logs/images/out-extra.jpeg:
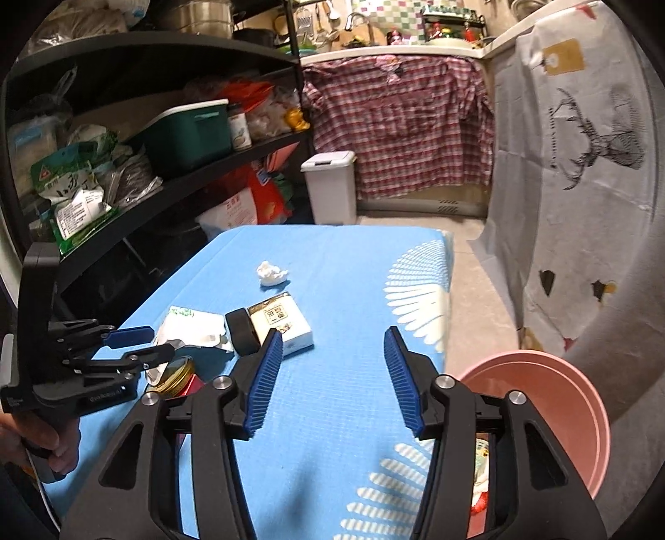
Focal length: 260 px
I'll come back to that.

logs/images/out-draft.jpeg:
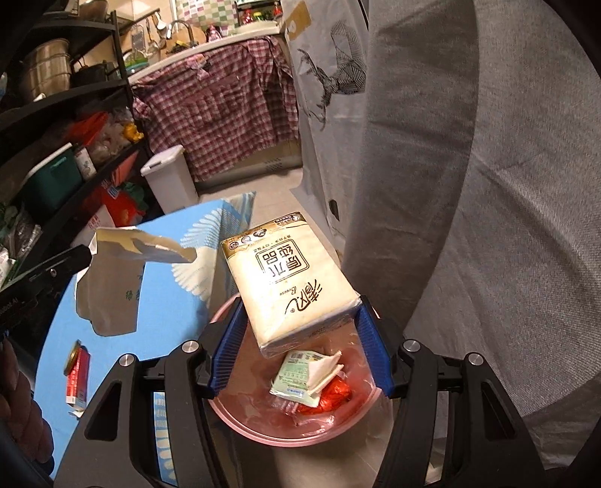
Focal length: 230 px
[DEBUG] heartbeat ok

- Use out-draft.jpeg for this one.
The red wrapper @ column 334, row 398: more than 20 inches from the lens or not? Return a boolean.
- false
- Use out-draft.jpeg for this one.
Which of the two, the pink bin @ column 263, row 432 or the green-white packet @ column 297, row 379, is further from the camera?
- the green-white packet
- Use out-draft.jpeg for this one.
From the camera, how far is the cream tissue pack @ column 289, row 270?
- about 4.5 inches
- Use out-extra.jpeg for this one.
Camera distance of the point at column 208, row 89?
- about 23.2 inches
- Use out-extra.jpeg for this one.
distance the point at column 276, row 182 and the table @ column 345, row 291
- about 31.9 inches
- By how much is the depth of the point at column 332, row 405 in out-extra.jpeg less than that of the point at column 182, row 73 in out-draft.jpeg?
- 21.9 inches
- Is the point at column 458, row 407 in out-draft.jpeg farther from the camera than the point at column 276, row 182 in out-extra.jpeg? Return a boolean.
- false
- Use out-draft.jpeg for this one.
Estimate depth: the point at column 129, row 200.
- about 33.3 inches
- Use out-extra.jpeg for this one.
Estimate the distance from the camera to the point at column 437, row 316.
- about 10.4 inches
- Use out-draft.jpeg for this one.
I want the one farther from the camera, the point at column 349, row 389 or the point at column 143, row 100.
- the point at column 143, row 100
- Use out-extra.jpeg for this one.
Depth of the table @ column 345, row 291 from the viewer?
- about 13.0 inches
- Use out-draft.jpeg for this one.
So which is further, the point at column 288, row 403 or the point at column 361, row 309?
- the point at column 288, row 403
